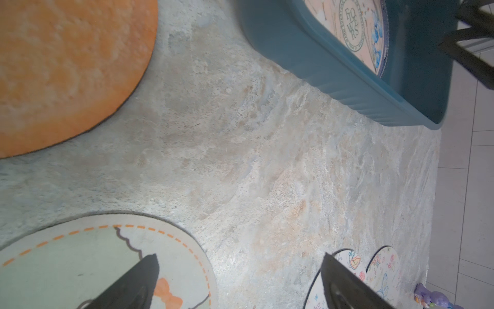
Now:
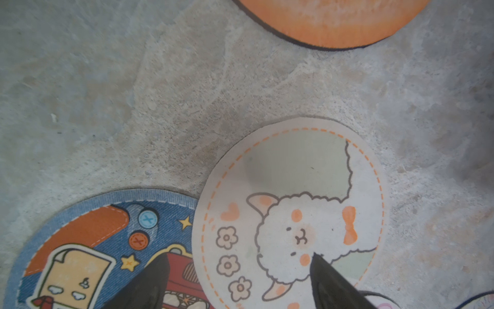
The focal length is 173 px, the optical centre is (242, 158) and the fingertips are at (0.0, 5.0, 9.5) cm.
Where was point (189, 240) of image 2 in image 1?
out of view
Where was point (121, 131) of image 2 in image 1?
out of view
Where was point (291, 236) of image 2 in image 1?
out of view
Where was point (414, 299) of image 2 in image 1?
[273, 303]
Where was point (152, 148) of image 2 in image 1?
out of view
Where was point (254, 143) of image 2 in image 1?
out of view
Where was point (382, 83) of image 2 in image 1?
[137, 154]
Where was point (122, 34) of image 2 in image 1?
out of view
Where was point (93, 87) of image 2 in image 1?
out of view
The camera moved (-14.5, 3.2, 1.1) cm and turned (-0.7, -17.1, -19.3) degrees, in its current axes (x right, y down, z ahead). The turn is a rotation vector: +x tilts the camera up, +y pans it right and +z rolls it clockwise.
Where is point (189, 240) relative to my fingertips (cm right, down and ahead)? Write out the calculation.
Match in image 1: out of view, so can't triangulate
Estimated depth ≈ 13.1 cm
Right of the camera ≈ -3.9 cm
Down from the camera ≈ 5.7 cm
Offset = (right, down, depth) − fingertips = (-3.9, 5.7, 13.1) − (0.0, 5.0, 9.5) = (-3.9, 0.7, 3.6) cm
If I closed now, would that point be between the fingertips? no
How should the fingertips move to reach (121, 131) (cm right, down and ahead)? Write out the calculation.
Match in image 1: out of view, so can't triangulate
Estimated depth ≈ 11.3 cm
Right of the camera = (x − centre x) × depth / focal length = (121 − 242) × 11.3 / 173 = -7.9 cm
Down from the camera = (y − centre y) × depth / focal length = (131 − 158) × 11.3 / 173 = -1.8 cm
Offset = (right, down, depth) − fingertips = (-7.9, -1.8, 11.3) − (0.0, 5.0, 9.5) = (-7.9, -6.8, 1.8) cm
If I closed now, would that point be between the fingertips? no
